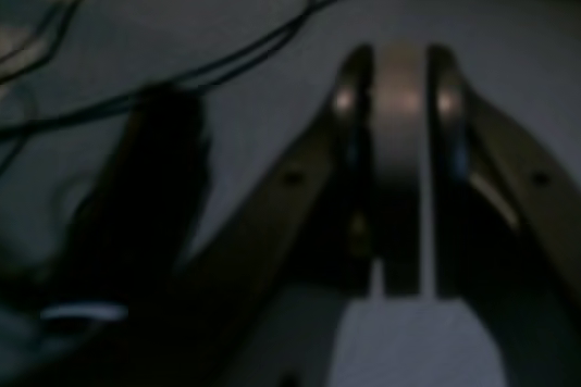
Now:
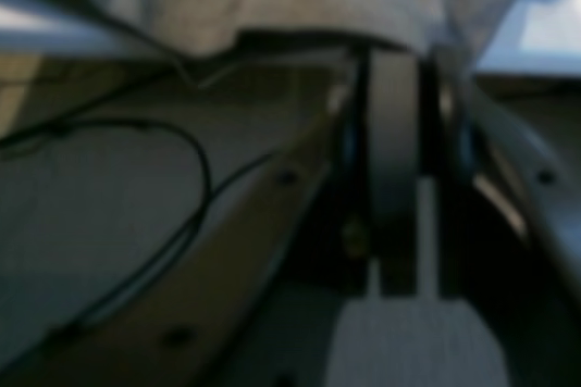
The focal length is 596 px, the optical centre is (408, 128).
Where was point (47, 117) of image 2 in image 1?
out of view
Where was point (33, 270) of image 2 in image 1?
[147, 23]
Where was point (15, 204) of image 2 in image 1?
out of view
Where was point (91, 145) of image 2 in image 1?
out of view
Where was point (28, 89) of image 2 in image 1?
out of view
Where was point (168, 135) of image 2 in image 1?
out of view
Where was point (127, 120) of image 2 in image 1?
out of view
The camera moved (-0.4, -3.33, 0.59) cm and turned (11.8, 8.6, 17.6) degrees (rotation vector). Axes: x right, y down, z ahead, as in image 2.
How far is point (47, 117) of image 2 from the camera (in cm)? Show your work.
Same point in image 1: out of view, so can't triangulate
Depth by eye ≈ 102.9 cm
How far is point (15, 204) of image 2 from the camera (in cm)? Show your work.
Same point in image 1: out of view, so can't triangulate
Depth by eye ≈ 90.7 cm
